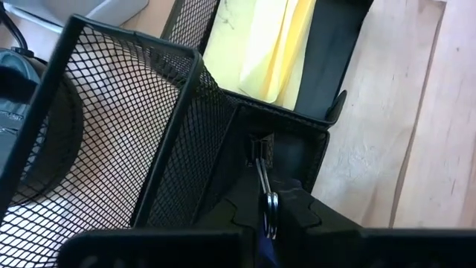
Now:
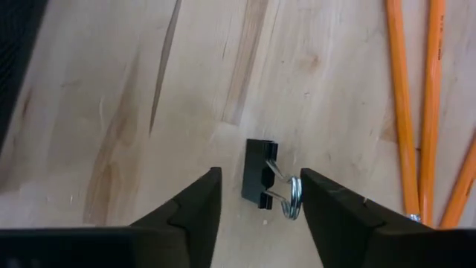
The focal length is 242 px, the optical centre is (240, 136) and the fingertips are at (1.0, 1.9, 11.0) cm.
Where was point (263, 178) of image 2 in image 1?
out of view
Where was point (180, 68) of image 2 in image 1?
[412, 202]
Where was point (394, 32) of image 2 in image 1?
out of view
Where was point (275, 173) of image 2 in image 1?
out of view
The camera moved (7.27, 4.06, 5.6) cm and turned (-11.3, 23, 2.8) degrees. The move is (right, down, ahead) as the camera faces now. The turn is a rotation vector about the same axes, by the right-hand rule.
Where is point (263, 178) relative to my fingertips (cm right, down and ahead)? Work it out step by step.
In image 1: out of view, so can't triangulate
Depth by eye ≈ 11.9 cm
Right of the camera = (x − centre x) × depth ÷ focal length = (263 − 240) × 11.9 ÷ 242 = 1.1 cm
Down from the camera = (y − centre y) × depth ÷ focal length = (178 − 136) × 11.9 ÷ 242 = 2.1 cm
Offset = (right, down, depth) − fingertips = (1.1, 2.1, 11.9) − (1.0, 1.9, 11.0) = (0.1, 0.2, 0.9) cm
Between the fingers? maybe
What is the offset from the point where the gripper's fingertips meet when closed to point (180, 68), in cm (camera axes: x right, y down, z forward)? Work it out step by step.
In image 1: (412, 202)
Lens distortion: small
With the camera's turn undone = (412, 202) rotated by (11.3, -23, -2.8) degrees = (292, 141)
Shift in x = 292 − 180 = 112 px
Pixels from centre = 292 − 240 = 52 px
Depth = (focal length × move right − pixels from centre × move ahead) ÷ shift = (242 × 7.27 − 52 × 5.6) ÷ 112 = (1759.34 − 291.2) ÷ 112 = 1468.14 ÷ 112 = 13.1 cm
Right of the camera = (x − centre x) × depth ÷ focal length = (180 − 240) × 13.1 ÷ 242 = -3.2 cm
Down from the camera = (y − centre y) × depth ÷ focal length = (68 − 136) × 13.1 ÷ 242 = -3.7 cm
Offset = (right, down, depth) − fingertips = (-3.2, -3.7, 13.1) − (1.0, 1.9, 11.0) = (-4.2, -5.6, 2.1) cm
Between the fingers? no
